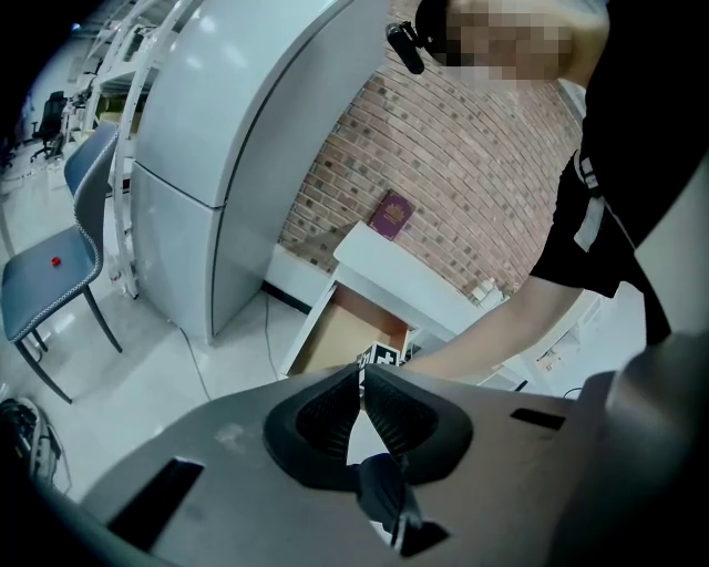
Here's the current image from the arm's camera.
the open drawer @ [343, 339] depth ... 523 mm.
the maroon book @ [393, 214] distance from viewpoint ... 800 mm.
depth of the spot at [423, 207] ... 812 mm.
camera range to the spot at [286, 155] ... 460 mm.
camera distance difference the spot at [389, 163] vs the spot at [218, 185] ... 438 mm.
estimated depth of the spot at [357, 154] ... 710 mm.
